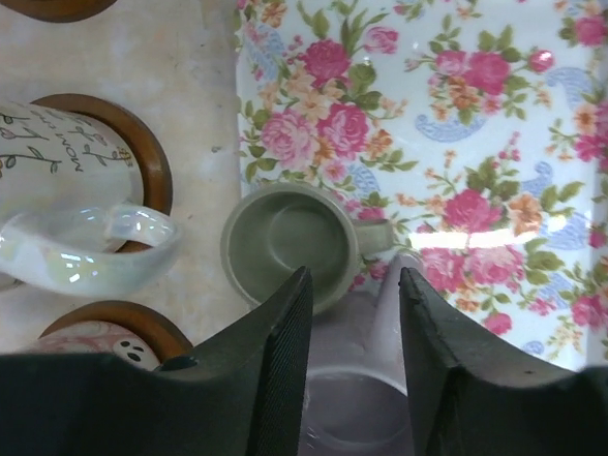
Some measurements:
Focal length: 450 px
front-most of the spot at pixel (119, 88), the spot at pixel (294, 396) ... The spot at pixel (294, 396)
the spot at pixel (603, 127) depth value ... 23.1 cm
the spot at pixel (498, 239) vs the spot at pixel (76, 165) nearer ... The spot at pixel (76, 165)
depth to the spot at pixel (502, 286) ... 25.5 cm
camera-to-spot at pixel (449, 262) distance ... 25.8 cm
